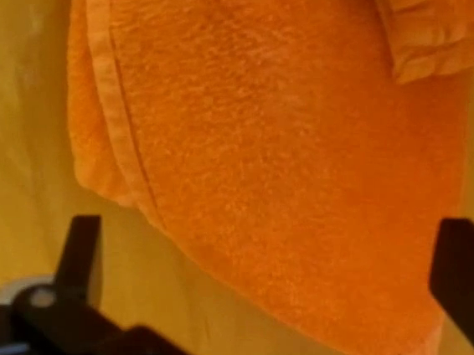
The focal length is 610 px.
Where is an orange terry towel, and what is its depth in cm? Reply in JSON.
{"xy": [251, 132], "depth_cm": 18.5}
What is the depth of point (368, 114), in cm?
19.4
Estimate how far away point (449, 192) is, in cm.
22.0
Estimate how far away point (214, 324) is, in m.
0.24
